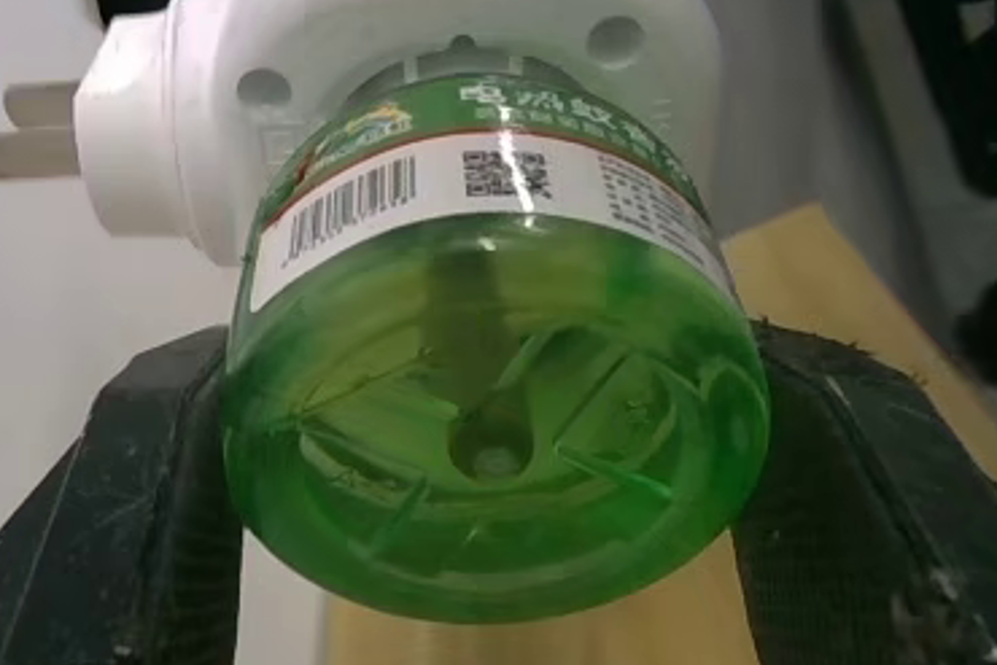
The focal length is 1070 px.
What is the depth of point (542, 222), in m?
0.071
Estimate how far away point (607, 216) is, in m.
0.073
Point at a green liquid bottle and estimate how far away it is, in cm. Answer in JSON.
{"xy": [494, 391], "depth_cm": 7.6}
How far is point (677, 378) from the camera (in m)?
0.075
